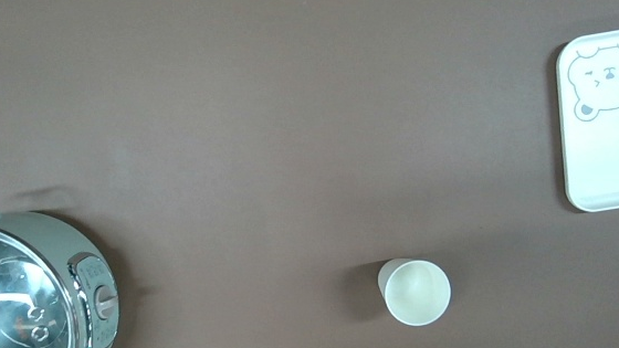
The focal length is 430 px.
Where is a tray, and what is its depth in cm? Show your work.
Position in the image: (590, 61)
Opposite edges: (589, 35), (589, 211)
Apparent span = 211 - 35 = 176 px
True span: about 22.1 cm
Depth = focal length * true span / apparent span = 430 * 22.1 / 176 = 54.0 cm
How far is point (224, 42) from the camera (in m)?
0.55
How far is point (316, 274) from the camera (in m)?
0.58
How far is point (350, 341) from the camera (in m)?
0.59
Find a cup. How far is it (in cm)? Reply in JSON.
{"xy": [416, 290], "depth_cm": 54.5}
